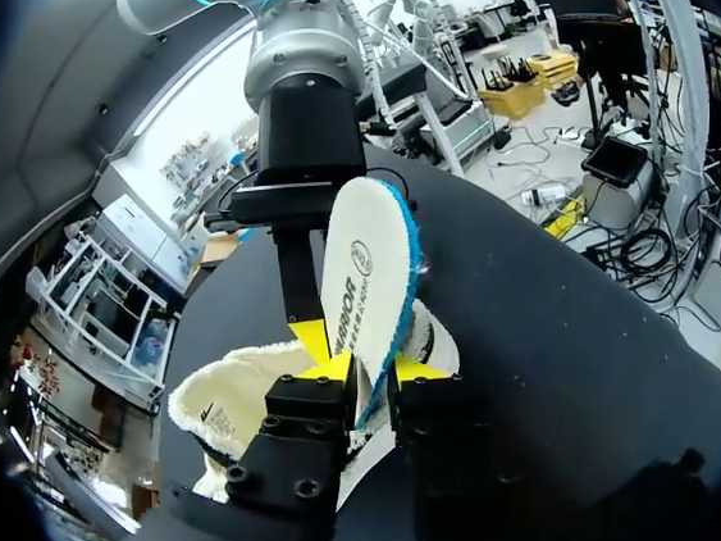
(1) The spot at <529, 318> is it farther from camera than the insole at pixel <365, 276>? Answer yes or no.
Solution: yes
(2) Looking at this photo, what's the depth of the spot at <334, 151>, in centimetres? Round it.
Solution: 14 cm
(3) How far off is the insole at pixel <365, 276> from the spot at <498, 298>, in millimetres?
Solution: 137 mm
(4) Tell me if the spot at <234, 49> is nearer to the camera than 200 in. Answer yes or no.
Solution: yes
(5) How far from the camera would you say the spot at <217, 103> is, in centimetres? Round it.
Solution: 339 cm
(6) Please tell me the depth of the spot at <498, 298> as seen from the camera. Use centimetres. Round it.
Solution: 18 cm
